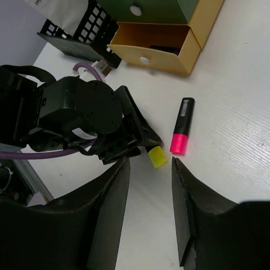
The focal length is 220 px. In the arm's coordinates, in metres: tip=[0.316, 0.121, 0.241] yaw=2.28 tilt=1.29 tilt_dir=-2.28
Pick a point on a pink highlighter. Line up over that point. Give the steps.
Pink highlighter: at (182, 126)
Where the gripper would land: (224, 197)
Error right in the picture ≈ -0.059 m
Error up in the picture ≈ 0.122 m
Picture right, in the arm's axes = (cos(yaw), sin(yaw)) = (cos(2.28), sin(2.28)) = (-0.651, 0.759)
Picture up, in the arm's axes = (-sin(yaw), cos(yaw)) = (-0.759, -0.651)
Move = error right · picture right + error up · picture up = -0.059 · (-0.651, 0.759) + 0.122 · (-0.759, -0.651) = (-0.054, -0.124) m
Goal = tip + move = (0.316, 0.121) + (-0.054, -0.124) = (0.262, -0.003) m
Length of the move = √((-0.054)² + (-0.124)²) = 0.135 m
Lined up already (within 0.02 m)? 0.135 ≥ 0.02, so no
